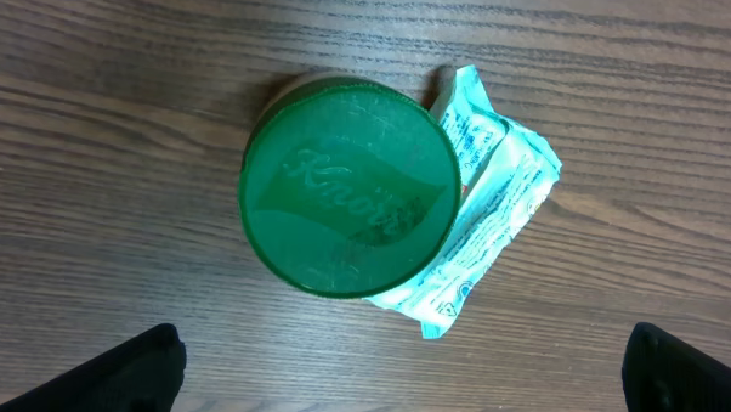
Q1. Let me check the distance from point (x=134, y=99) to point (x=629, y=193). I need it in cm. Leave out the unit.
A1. 27.0

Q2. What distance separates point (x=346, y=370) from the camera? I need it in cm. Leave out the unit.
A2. 24.1

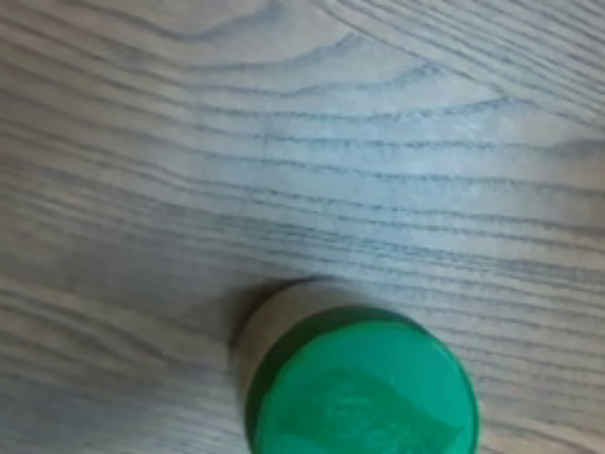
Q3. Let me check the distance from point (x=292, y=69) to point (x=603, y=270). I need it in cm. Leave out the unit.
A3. 15.1

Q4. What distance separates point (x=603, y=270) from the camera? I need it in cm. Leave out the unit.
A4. 31.8

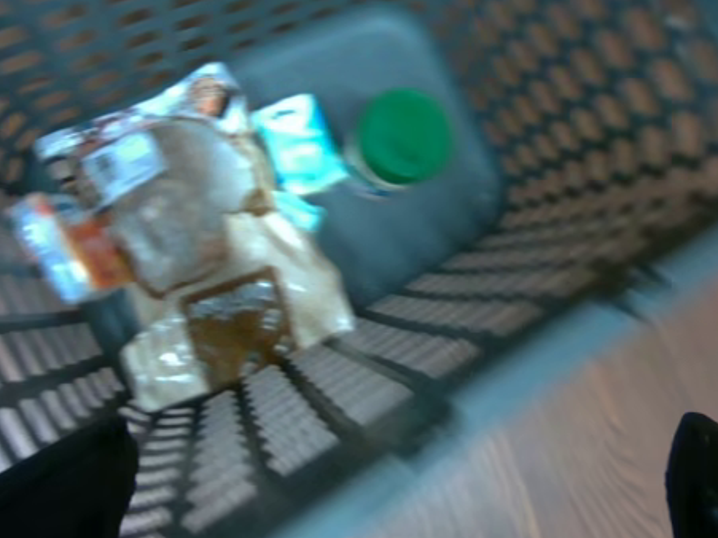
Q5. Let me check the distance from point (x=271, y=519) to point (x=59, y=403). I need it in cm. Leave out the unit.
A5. 16.6

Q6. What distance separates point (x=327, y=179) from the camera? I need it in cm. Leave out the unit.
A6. 40.9

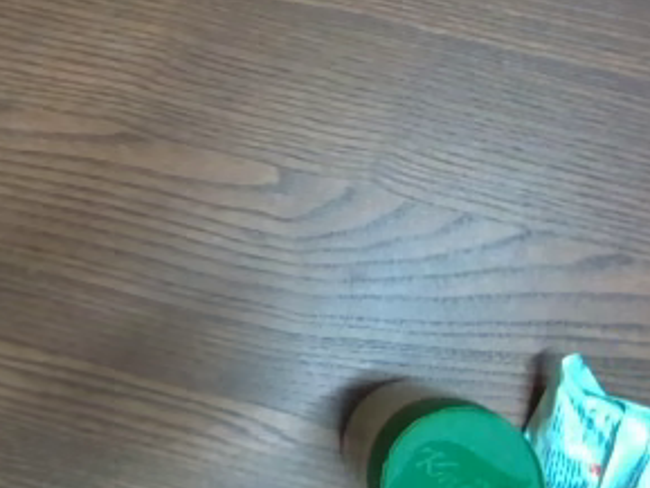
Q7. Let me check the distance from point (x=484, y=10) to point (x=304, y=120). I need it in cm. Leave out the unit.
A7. 11.2

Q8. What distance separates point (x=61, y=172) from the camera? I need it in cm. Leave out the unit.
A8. 36.9

